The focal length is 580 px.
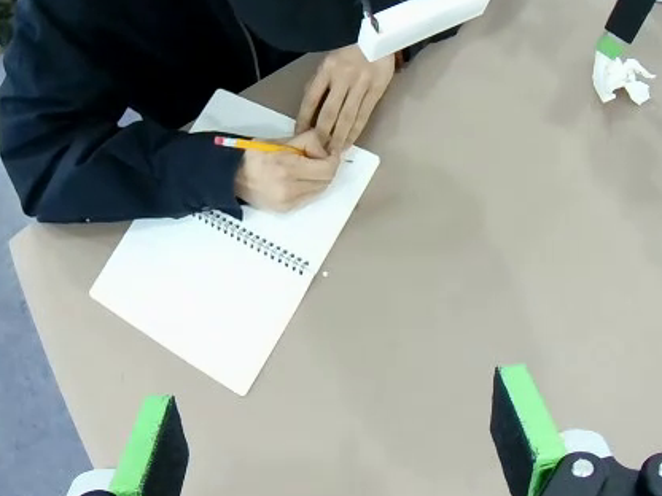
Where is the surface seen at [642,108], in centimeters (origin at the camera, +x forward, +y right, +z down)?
(57.6, 35.5, -15.2)

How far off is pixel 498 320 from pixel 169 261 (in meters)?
0.340

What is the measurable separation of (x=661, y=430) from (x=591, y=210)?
0.235 meters

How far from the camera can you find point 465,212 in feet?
1.873

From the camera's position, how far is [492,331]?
537 mm

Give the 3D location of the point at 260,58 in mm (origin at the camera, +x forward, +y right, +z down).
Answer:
(674, -84, -232)

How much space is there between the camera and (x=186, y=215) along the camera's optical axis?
1.961ft

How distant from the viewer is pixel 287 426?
0.535m

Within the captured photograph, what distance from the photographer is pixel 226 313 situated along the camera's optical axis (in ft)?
1.867

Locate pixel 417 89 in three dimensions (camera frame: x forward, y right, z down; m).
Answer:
(0.612, 0.097, -0.172)

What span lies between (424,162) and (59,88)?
1.288 feet

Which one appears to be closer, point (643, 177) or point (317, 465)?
point (317, 465)

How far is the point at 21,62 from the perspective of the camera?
0.527 meters

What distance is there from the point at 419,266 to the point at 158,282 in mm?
269

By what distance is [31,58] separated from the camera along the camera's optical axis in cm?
52.4

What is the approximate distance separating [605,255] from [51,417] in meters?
1.464

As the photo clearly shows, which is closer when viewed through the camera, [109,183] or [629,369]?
[629,369]

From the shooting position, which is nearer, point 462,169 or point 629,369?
point 629,369

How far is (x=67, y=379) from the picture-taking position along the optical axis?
0.571 metres

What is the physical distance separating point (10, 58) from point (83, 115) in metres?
0.107

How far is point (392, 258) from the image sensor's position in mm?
566
